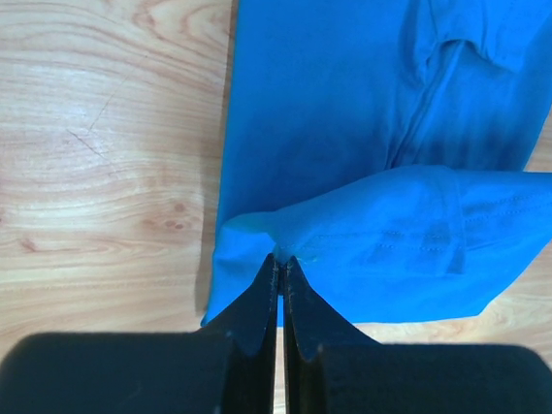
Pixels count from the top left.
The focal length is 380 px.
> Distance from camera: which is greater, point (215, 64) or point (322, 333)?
Point (215, 64).
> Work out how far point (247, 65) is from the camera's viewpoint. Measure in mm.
181 millimetres.
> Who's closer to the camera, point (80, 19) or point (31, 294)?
Point (80, 19).
